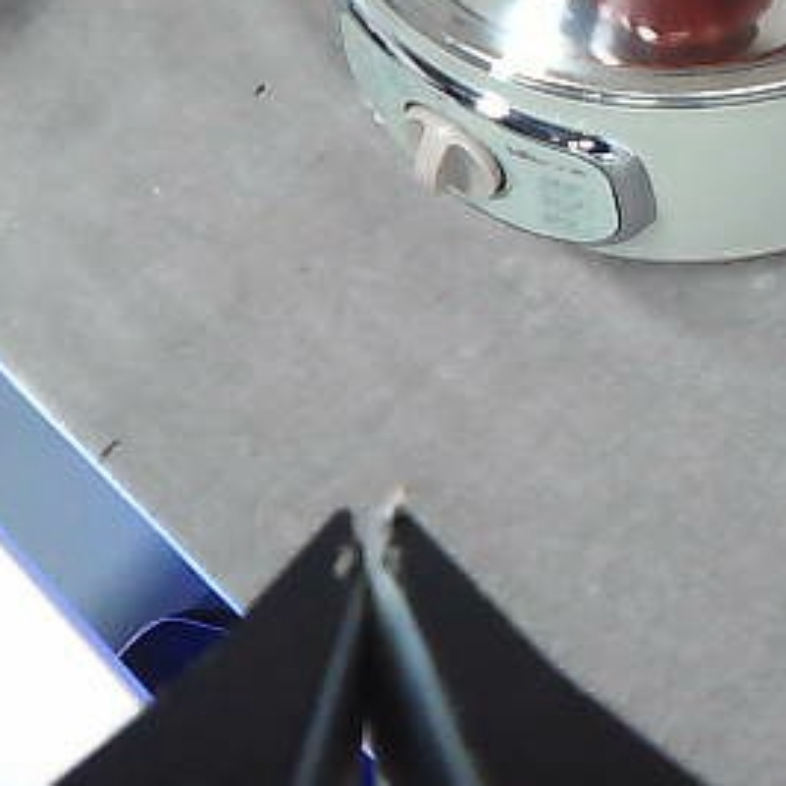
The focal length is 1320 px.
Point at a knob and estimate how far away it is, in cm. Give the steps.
Position in the image: (454, 160)
Edges: (400, 126), (496, 195)
Size in the image = sqrt((496 - 400)^2 + (195 - 126)^2) = 118 px
Actual size: about 3.8 cm
Distance from the camera = focal length * actual size / size in the image = 1320 * 3.8 / 118 = 42.5 cm
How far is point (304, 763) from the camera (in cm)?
8.6
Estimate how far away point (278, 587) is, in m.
0.109
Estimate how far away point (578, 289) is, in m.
0.489
